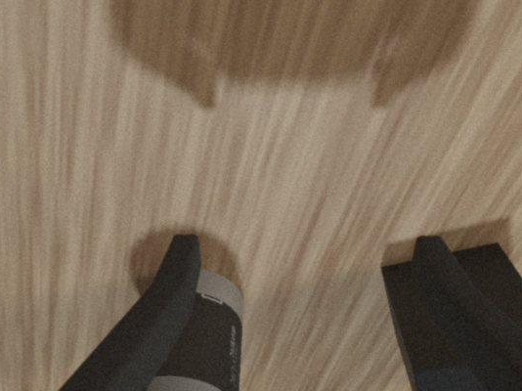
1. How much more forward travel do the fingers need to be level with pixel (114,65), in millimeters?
About 65 millimeters
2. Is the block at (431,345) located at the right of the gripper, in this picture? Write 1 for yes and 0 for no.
1
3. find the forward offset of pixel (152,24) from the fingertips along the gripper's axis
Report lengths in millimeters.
About 65 millimeters
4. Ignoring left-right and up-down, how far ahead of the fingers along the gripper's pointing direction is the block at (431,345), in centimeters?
About 2.1 centimeters
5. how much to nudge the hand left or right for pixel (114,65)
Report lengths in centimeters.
Left 6.9 centimeters
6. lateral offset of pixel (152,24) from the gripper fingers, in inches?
Left 2.1 inches
